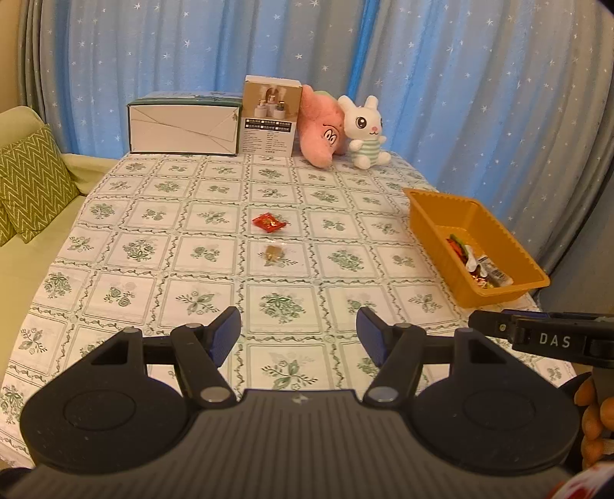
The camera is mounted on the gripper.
- nearer to lens (the point at column 55, row 245 / the point at column 397, row 356): point at column 397, row 356
- spatial distance the point at column 291, row 120 to the point at column 106, row 416 (cm): 66.7
- the point at column 111, row 208 → the point at column 397, row 356 length (cm): 49.4
- farther from camera (the point at column 111, row 208 vs the point at column 291, row 120): point at column 291, row 120
